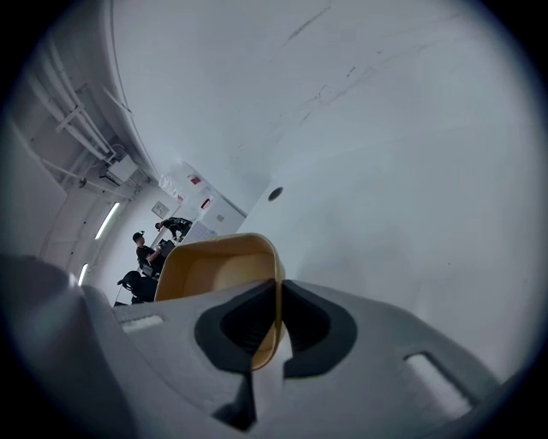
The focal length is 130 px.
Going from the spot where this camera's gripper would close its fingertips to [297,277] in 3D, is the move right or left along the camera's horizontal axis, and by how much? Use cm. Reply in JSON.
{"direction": "right", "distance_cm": 4.6}

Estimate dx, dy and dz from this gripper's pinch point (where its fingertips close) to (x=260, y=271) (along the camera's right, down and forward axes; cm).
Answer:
(-1.0, 1.1, 4.0)

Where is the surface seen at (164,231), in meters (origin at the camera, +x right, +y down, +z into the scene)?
(-3.673, 0.447, 3.555)

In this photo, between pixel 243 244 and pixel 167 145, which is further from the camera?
pixel 167 145

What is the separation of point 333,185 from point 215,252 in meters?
0.279

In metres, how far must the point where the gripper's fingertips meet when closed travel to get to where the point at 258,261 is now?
0.046

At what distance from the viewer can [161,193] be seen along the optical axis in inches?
152.91

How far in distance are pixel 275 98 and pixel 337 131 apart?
0.196m

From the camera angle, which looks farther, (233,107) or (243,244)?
(233,107)

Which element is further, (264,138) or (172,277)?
(264,138)

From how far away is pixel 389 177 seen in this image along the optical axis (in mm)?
189

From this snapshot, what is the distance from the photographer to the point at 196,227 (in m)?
2.375

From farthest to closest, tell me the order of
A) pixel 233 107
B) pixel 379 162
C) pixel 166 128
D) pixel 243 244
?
pixel 166 128, pixel 233 107, pixel 379 162, pixel 243 244

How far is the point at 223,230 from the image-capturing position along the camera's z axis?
3.864 feet

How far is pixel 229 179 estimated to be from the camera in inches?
32.92

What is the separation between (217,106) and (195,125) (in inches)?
9.44

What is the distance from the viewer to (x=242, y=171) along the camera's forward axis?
2.230ft

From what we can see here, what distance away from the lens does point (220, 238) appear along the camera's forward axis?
0.144m

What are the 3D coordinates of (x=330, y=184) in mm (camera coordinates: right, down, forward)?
(135, -79, 294)

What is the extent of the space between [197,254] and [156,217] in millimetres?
5592

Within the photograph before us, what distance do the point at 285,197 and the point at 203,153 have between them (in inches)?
26.25

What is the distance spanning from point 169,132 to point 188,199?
0.577m

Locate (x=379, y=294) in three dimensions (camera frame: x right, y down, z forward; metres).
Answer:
(0.125, 0.092, 0.116)

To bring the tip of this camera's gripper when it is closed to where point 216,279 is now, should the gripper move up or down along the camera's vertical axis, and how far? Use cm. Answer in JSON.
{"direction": "down", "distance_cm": 3.3}

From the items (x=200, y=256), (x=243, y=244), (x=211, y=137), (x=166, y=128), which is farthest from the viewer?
(x=166, y=128)

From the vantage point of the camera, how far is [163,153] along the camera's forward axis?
108.3 cm

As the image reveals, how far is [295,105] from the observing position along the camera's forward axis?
28.2 centimetres
